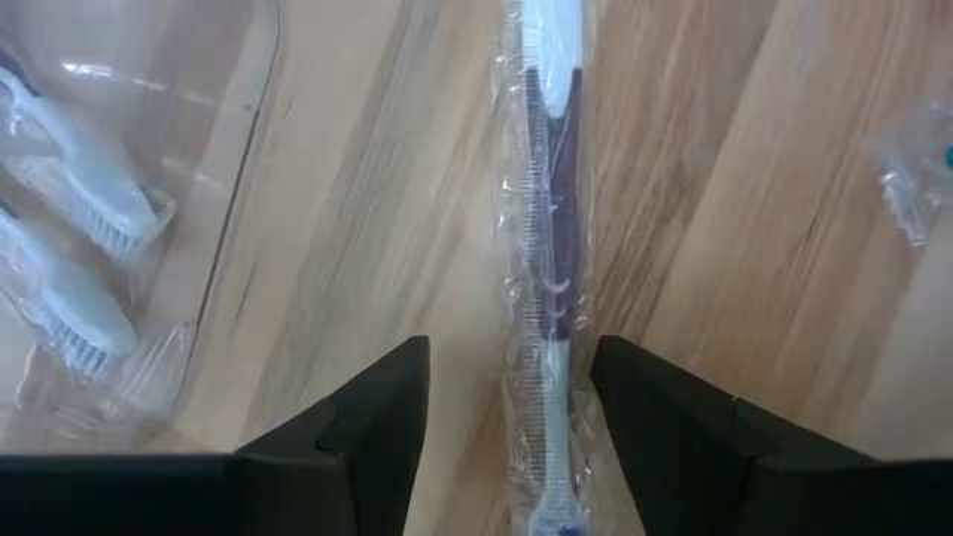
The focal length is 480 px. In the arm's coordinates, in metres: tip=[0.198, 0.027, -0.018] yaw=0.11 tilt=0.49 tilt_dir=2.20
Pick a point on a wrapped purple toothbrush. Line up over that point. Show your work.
Wrapped purple toothbrush: at (547, 283)
Spot straight below the gripper: (524, 356)
Gap right in the picture ≈ 0.007 m
Gap up in the picture ≈ 0.016 m
Picture right, in the arm's axes = (cos(yaw), sin(yaw)) = (cos(0.11), sin(0.11)) = (0.994, 0.110)
Picture up, in the arm's axes = (-sin(yaw), cos(yaw)) = (-0.110, 0.994)
Move = gap right · picture right + gap up · picture up = 0.007 · (0.994, 0.110) + 0.016 · (-0.110, 0.994) = (0.005, 0.017) m
Target = tip + move = (0.198, 0.027) + (0.005, 0.017) = (0.203, 0.044) m
Length of the move = √(0.005² + 0.017²) = 0.018 m
Already lined up (within 0.02 m)? 0.018 < 0.02, so yes
